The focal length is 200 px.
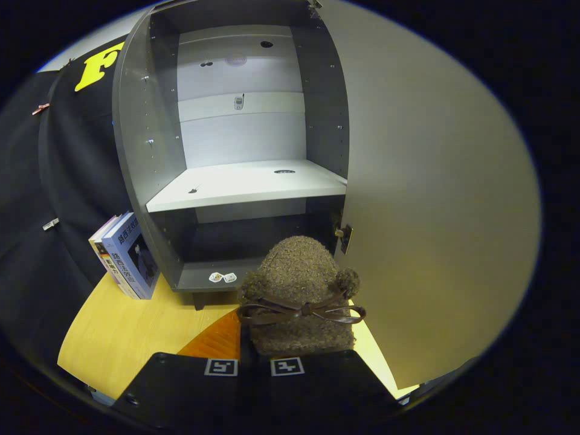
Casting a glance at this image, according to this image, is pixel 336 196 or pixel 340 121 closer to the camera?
pixel 340 121

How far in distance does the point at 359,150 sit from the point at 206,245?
0.422 m

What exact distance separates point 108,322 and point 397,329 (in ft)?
2.146

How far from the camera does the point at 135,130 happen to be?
0.654ft

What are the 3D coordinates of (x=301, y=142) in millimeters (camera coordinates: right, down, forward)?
(39, -235, 513)

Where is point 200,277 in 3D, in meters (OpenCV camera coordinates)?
(-0.181, 0.142, 0.363)

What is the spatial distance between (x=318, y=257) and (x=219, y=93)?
506 mm

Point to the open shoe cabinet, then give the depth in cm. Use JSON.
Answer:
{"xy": [149, 157], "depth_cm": 25.4}

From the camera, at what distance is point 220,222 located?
0.579 m

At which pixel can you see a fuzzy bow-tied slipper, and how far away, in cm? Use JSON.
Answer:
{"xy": [299, 296], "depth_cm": 11.2}

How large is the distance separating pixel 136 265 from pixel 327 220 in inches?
19.46

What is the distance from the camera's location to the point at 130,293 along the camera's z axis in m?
0.381

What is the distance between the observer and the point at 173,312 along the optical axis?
0.388m

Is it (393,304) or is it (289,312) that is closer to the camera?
(289,312)

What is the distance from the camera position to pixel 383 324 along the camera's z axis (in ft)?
0.786

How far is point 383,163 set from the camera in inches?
8.71

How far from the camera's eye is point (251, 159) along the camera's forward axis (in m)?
0.505

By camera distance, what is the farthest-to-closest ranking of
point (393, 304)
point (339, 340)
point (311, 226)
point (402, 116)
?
point (311, 226), point (393, 304), point (402, 116), point (339, 340)

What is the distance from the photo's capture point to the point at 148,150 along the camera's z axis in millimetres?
249
